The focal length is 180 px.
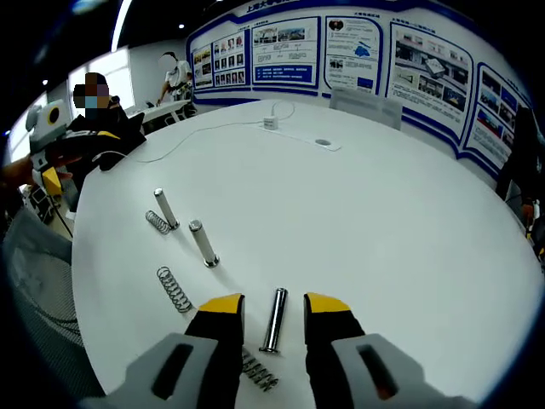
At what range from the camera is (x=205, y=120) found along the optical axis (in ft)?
2.114

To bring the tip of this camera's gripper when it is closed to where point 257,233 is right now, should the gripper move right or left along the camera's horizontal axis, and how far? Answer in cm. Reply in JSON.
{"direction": "left", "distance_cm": 2.5}

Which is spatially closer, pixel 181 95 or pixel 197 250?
pixel 197 250

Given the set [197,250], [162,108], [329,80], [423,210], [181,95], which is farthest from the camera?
[181,95]

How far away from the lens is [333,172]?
31.3 centimetres

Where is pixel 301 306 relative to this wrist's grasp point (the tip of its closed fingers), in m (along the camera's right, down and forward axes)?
(0.019, 0.023, 0.017)

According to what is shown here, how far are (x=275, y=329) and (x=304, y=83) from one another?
2.511 meters

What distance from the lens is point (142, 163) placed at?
1.230 ft

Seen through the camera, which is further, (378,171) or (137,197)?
(378,171)

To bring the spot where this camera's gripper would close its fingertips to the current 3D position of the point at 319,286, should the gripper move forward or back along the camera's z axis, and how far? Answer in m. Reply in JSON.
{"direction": "forward", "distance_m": 0.031}

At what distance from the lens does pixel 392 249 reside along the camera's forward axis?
0.185 m

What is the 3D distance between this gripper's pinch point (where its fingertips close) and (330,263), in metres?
0.073

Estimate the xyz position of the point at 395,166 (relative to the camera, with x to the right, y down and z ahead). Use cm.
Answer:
(29.0, -10.8, 35.4)

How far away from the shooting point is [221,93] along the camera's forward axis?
292.4 cm

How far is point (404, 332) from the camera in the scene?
108 mm

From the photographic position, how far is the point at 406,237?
0.197m

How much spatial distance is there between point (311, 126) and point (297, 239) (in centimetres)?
46.8

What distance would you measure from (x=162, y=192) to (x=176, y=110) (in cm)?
219.8

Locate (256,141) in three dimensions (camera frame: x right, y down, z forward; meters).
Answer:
(-0.047, -0.176, 0.427)

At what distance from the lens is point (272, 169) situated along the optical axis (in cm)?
31.4

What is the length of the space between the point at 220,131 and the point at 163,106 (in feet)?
6.369

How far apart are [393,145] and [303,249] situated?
53.4cm

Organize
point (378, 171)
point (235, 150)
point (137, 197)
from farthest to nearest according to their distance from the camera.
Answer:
point (235, 150) > point (378, 171) > point (137, 197)

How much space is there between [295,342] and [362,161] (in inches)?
14.45

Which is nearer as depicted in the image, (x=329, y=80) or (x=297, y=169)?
(x=297, y=169)

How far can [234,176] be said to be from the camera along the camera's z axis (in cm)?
29.9

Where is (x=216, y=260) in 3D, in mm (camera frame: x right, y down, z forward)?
(-61, 51, 174)
